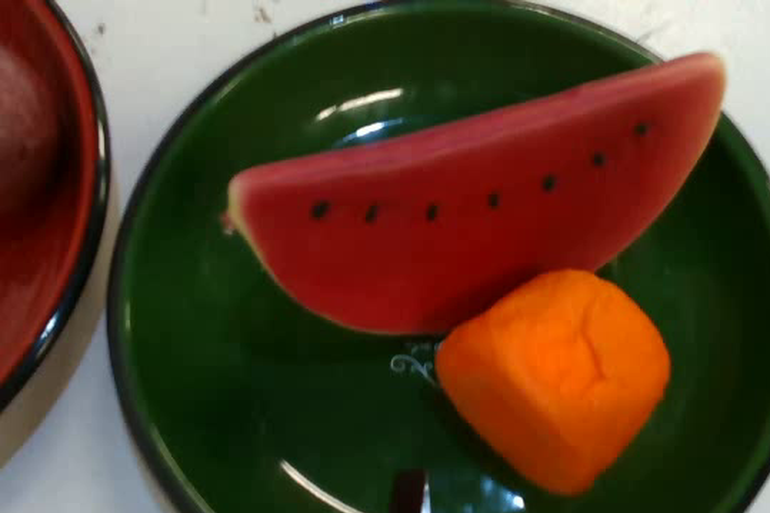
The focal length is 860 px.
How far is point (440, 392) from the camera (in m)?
0.299
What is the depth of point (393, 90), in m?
0.332
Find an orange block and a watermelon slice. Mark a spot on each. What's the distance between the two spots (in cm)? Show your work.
Orange block: at (553, 377), depth ≈ 24.1 cm
Watermelon slice: at (472, 213), depth ≈ 25.6 cm
Gap across the image ≈ 5.3 cm
Depth gap = 25.6 - 24.1 = 1.5 cm
Distance = √(gap across the image² + depth gap²) = √(5.3² + 1.5²) = 5.5 cm
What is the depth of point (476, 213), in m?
0.257
